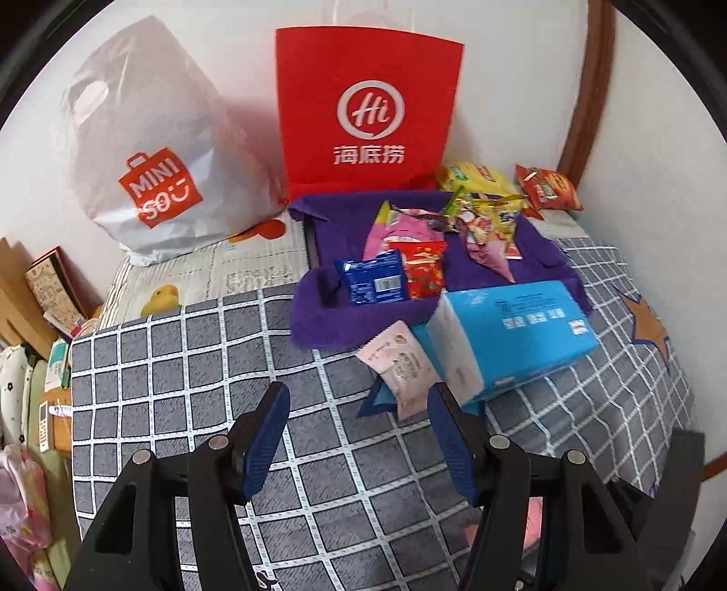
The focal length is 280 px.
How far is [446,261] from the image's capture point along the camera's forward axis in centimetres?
32.5

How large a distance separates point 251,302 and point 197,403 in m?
0.113

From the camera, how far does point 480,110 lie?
0.403 metres

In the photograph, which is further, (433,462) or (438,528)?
(433,462)

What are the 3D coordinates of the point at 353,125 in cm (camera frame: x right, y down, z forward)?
(-0.6, -23.9, 29.2)

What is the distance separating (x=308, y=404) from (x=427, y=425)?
0.319ft

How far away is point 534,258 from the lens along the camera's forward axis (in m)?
0.332

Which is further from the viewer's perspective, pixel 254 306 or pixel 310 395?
pixel 254 306

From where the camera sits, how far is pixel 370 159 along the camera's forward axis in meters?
0.334

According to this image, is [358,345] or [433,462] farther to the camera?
[358,345]

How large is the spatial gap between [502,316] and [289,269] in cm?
22.8

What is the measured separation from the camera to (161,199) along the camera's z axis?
0.815 ft

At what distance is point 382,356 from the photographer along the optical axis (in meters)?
0.223

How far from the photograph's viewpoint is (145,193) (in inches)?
9.29

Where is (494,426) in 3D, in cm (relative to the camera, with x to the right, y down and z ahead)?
(11.7, 9.5, 20.6)

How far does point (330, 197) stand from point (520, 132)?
48.6 cm

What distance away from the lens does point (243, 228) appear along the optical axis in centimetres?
34.9

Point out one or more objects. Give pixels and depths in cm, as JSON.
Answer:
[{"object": "red packet", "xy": [423, 268], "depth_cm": 24.4}, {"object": "purple cloth tray", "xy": [318, 314], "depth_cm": 22.7}, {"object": "pale pink packet", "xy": [400, 368], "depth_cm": 21.6}, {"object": "white plastic bag", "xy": [150, 146], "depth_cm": 18.9}, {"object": "orange packet", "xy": [548, 187], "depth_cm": 45.8}, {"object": "blue packet", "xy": [373, 282], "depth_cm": 24.7}]
